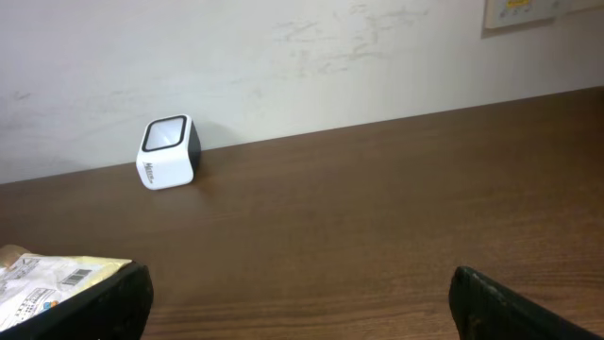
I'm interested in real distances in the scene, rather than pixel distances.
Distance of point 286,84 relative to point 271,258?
358 mm
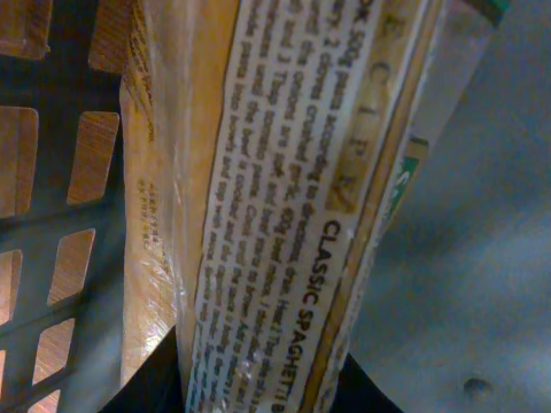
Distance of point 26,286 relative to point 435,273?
129 mm
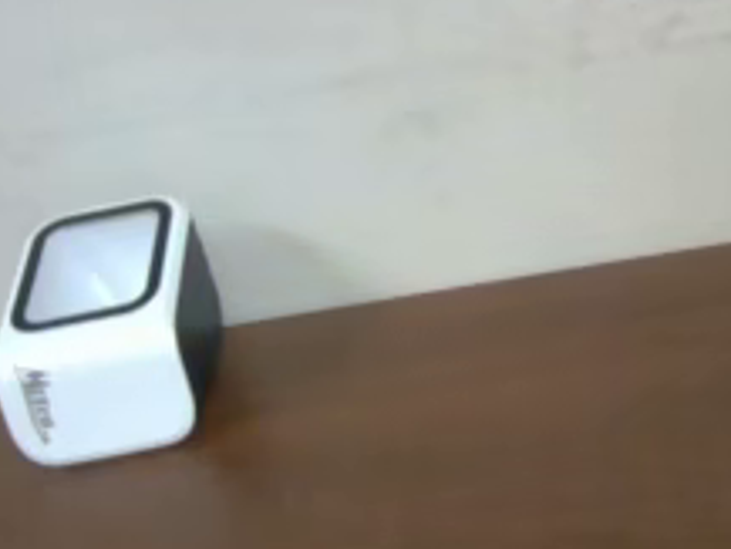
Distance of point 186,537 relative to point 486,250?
250 mm
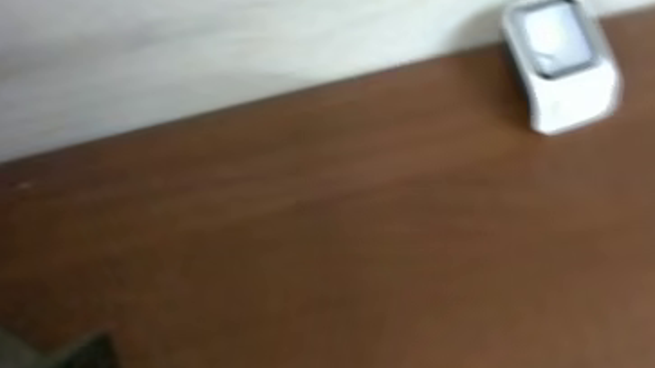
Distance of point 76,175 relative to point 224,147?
169 mm
